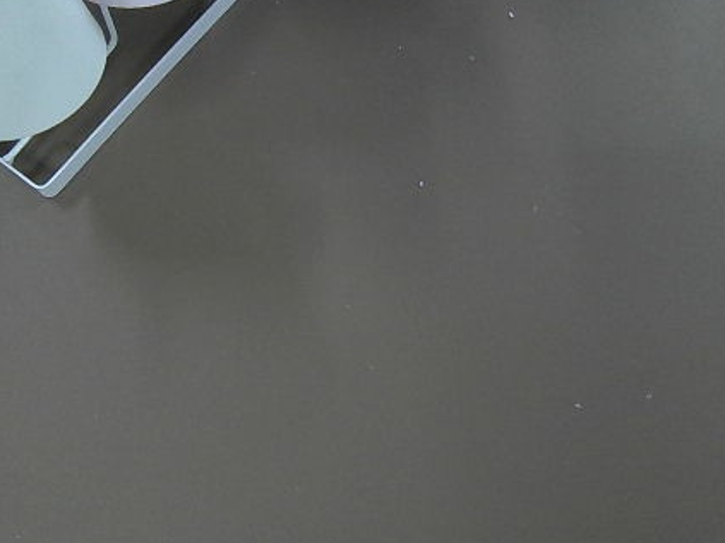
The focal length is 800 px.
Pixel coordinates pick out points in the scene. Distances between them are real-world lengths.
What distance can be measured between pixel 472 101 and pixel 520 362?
138 millimetres

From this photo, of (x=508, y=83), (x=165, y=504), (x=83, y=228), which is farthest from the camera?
(x=508, y=83)

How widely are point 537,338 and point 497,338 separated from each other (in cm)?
2.0

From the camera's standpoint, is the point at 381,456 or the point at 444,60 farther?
the point at 444,60

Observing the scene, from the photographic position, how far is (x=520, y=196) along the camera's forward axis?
0.409 metres

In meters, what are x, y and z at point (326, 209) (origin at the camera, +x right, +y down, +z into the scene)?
(-0.018, -0.031, 0.402)

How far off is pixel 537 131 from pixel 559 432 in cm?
15.4

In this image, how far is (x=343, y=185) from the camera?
0.406 meters

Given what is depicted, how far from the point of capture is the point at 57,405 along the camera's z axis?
376mm

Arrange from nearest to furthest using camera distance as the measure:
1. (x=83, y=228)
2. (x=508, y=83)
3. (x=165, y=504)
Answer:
(x=165, y=504) → (x=83, y=228) → (x=508, y=83)

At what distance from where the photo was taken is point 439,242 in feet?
1.319

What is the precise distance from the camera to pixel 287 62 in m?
0.418

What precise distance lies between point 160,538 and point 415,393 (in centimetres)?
13.5

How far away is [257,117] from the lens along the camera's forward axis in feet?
1.348

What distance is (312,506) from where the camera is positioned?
1.221 ft

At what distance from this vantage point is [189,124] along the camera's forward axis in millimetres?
408

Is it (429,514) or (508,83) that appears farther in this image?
(508,83)

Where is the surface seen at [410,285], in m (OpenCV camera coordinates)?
(0.024, 0.007, 0.397)

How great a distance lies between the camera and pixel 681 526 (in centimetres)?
37.9

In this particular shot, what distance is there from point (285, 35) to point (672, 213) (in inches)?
8.78

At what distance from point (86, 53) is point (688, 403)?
0.317m

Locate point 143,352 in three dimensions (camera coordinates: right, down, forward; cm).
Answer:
(-10.5, 3.9, 38.3)

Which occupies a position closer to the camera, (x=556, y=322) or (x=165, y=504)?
(x=165, y=504)
